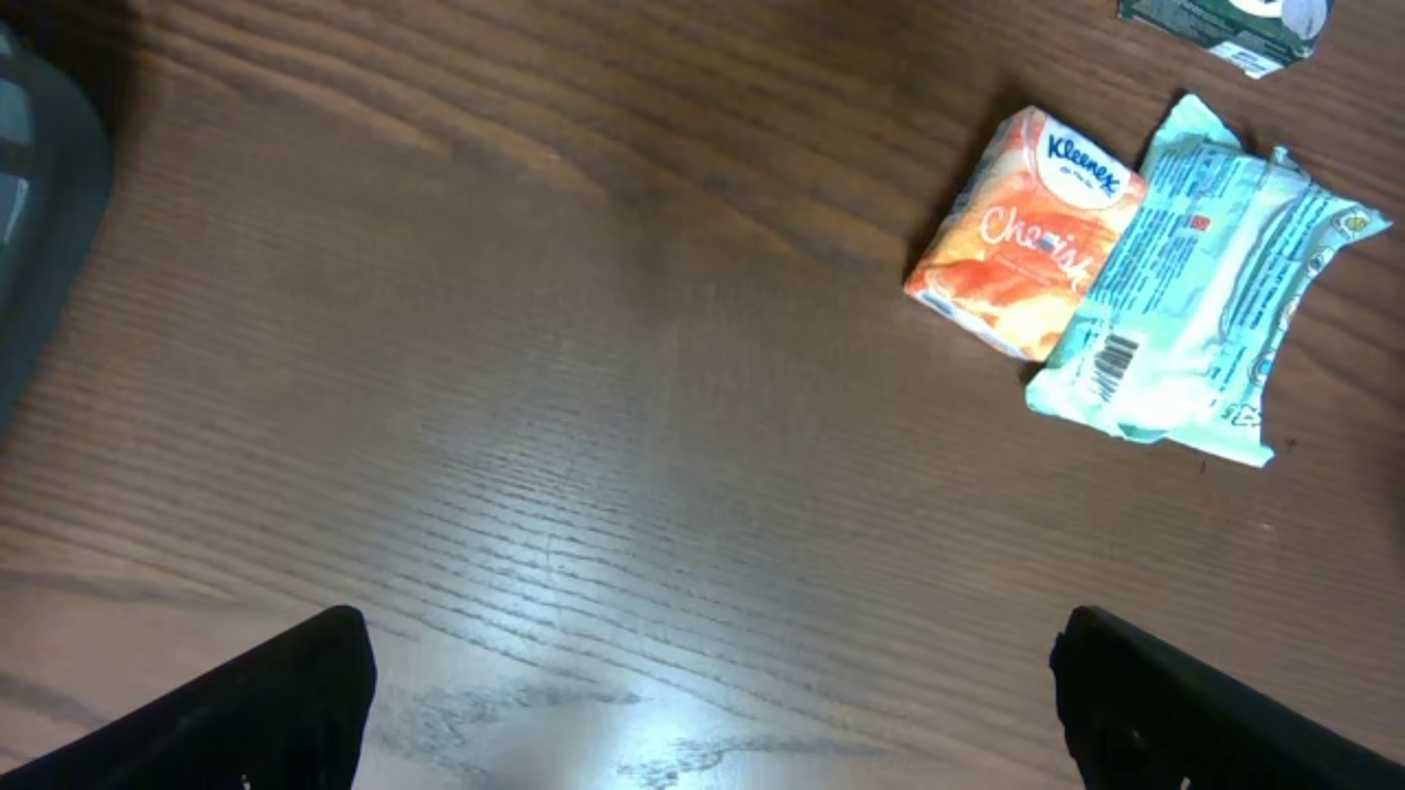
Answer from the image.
Q1. Would cropping away the right half of the photo leave the green packet at (1153, 376) in it?
A1. no

Q2. Sorting by position in the frame with the lowest in the image listed first, which of the orange Kleenex pack or the green packet at (1153, 376) comes first?
A2. the green packet

